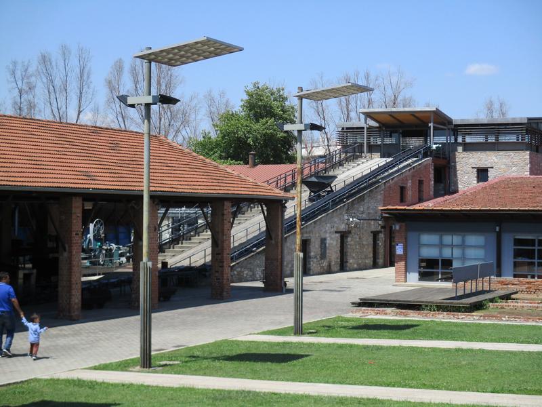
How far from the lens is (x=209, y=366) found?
43.3 ft

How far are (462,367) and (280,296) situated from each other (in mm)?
15224

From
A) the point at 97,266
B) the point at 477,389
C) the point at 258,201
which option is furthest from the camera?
the point at 97,266

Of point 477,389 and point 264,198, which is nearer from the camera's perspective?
point 477,389

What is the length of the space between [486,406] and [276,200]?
19561 millimetres

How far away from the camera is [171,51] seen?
43.4 ft

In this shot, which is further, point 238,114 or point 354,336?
point 238,114

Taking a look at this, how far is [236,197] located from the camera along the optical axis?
2586cm

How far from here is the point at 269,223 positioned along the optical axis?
28.9 meters

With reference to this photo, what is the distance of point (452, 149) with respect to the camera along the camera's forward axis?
5325 centimetres

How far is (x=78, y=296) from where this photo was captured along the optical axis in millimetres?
20828

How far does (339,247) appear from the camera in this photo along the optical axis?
40.3 metres

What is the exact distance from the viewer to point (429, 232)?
3209 cm

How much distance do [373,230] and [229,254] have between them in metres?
18.2

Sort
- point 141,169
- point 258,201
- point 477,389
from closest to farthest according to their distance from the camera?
point 477,389 < point 141,169 < point 258,201

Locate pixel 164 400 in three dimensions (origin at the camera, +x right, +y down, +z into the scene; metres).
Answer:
(-1.41, 2.60, 10.33)

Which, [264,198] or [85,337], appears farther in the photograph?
[264,198]

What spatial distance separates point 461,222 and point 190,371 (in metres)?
20.8

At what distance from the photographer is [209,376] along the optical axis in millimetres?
12172

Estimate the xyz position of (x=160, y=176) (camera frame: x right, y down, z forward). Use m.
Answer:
(-3.39, -0.82, 24.08)

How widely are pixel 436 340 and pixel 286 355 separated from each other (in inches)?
140

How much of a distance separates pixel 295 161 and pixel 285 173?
1714 cm

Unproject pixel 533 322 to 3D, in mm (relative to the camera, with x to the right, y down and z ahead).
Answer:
(6515, 2951, 19406)
